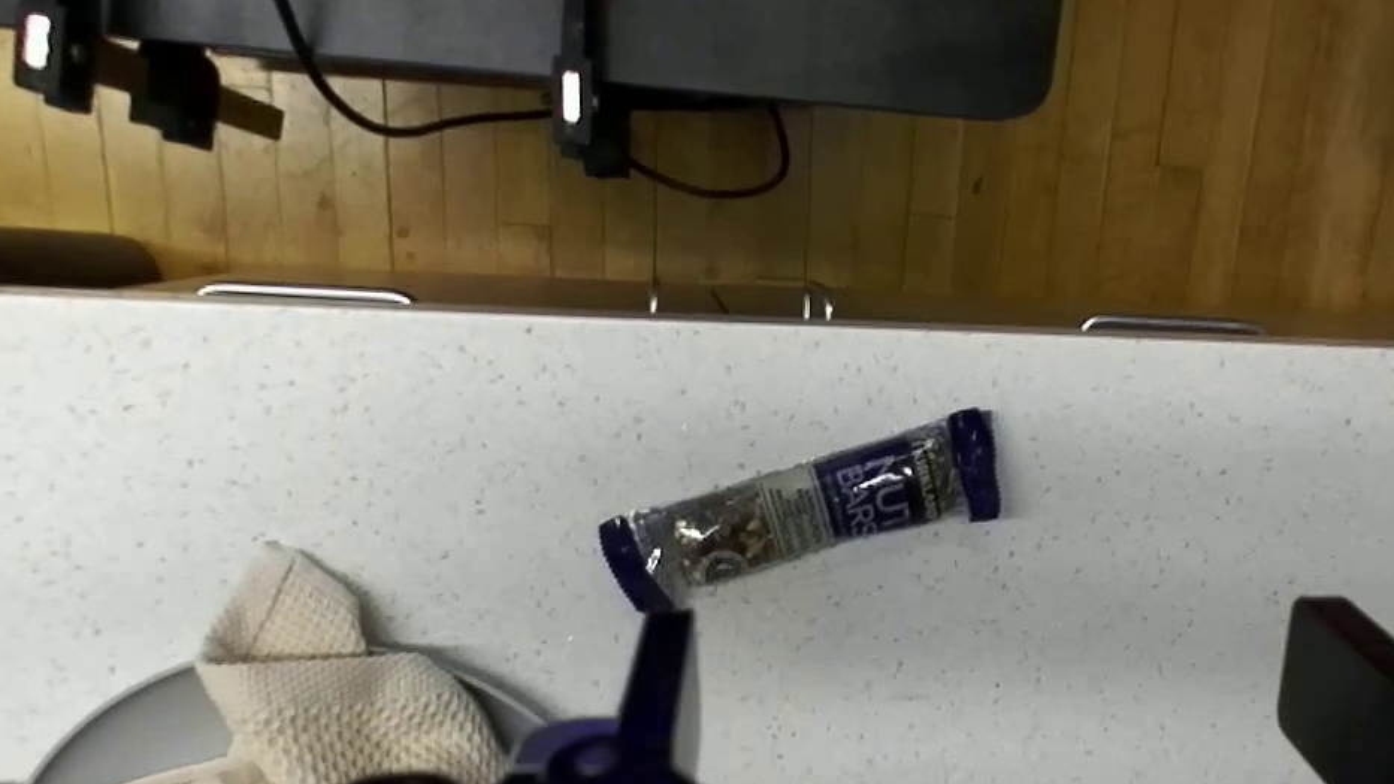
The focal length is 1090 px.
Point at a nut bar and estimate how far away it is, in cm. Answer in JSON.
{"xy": [801, 509], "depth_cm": 43.3}
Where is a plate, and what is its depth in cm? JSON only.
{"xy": [126, 738], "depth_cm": 43.7}
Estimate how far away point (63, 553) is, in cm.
42.4
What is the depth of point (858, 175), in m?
1.275
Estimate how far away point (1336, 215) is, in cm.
134.8
